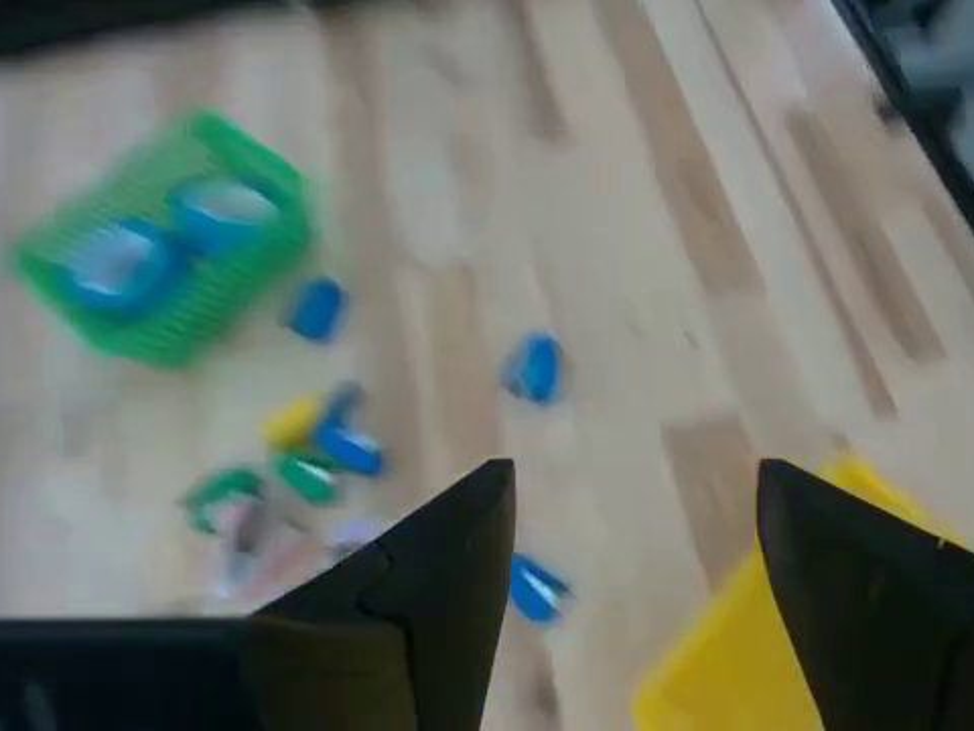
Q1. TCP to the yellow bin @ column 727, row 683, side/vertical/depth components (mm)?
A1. Right: 59 millimeters, then down: 188 millimeters, then forward: 144 millimeters

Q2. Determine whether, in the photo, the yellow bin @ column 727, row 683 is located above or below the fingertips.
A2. Below

